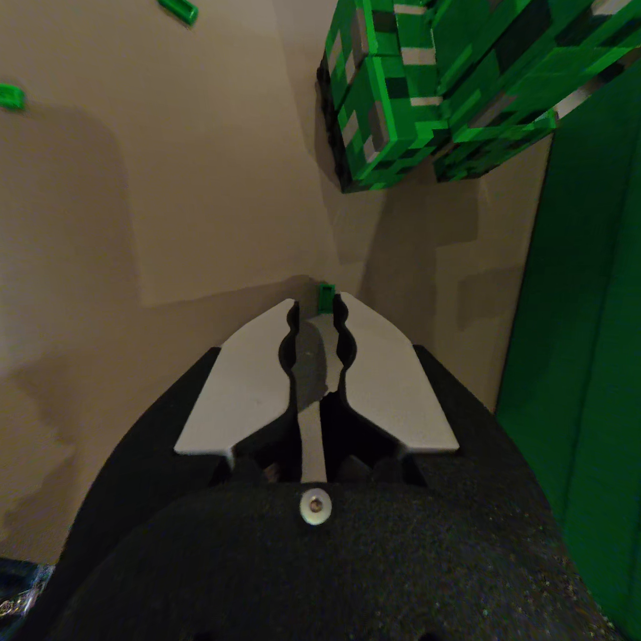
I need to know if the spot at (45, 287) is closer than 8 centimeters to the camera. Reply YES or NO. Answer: NO
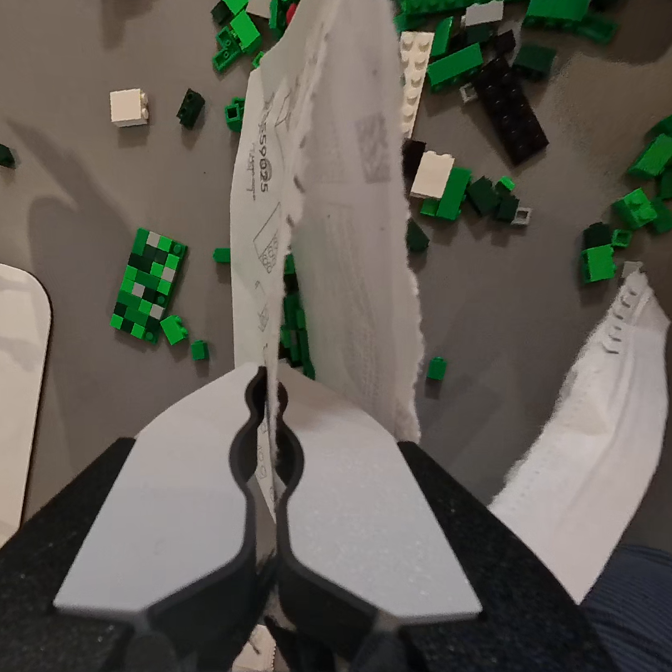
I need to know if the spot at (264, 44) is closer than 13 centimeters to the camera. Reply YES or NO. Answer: NO
